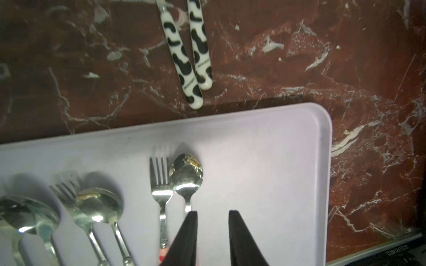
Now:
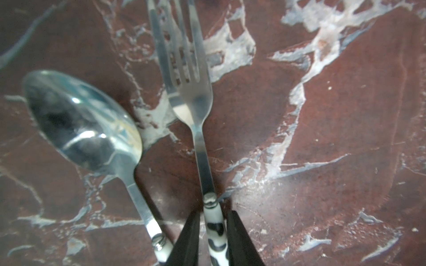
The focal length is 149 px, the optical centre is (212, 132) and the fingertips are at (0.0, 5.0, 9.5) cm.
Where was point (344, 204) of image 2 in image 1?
[289, 14]
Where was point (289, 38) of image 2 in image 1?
out of view
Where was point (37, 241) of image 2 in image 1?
out of view
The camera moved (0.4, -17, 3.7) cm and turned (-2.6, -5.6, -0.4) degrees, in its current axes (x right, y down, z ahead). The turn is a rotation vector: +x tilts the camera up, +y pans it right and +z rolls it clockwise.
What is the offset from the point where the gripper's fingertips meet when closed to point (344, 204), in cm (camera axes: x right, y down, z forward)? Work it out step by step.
Match in image 1: (289, 14)
Lens distortion: small
With the camera's turn undone = (289, 14) rotated by (2.6, 5.6, 0.4) degrees = (313, -4)
Parallax in y = -4 − 204 = -208 px
Pixels from centre = -4 − 132 = -136 px
Depth = (focal length × move down − pixels from centre × move ahead) / parallax = (149 × (-17) − (-136) × 3.7) / (-208) = (-2533 − (-503.2)) / (-208) = -2029.8 / (-208) = 9.8 cm
Right of the camera ≈ 8.7 cm
Down from the camera ≈ 4.5 cm
Offset = (right, down, depth) − fingertips = (8.7, 4.5, 9.8) − (0.0, 5.0, 9.5) = (8.7, -0.5, 0.3) cm
Would the fingertips close on that exact spot? no
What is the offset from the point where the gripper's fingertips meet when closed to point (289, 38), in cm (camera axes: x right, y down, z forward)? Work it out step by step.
Match in image 1: out of view, so can't triangulate
Depth ≈ 7.7 cm
Right of the camera ≈ 4.0 cm
Down from the camera ≈ -4.6 cm
Offset = (right, down, depth) − fingertips = (4.0, -4.6, 7.7) − (0.0, 5.0, 9.5) = (4.0, -9.6, -1.8) cm
Would the fingertips close on that exact spot? no
